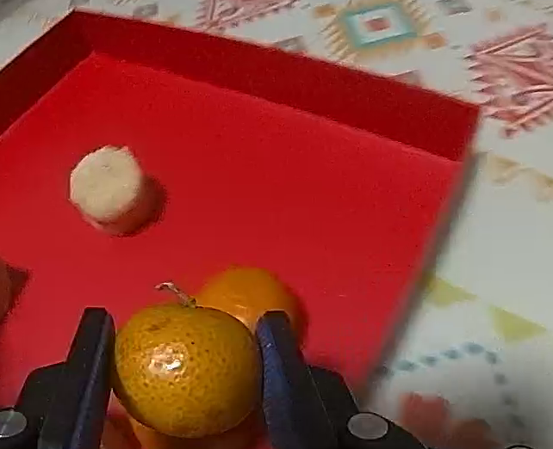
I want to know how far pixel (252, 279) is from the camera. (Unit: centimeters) 16.5cm
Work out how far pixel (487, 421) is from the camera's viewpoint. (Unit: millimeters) 158mm
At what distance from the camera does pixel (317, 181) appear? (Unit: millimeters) 222mm
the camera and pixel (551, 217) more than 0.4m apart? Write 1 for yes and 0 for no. 0
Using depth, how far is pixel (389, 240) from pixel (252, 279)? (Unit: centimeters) 6.4cm
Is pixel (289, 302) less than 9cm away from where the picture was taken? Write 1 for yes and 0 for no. 0
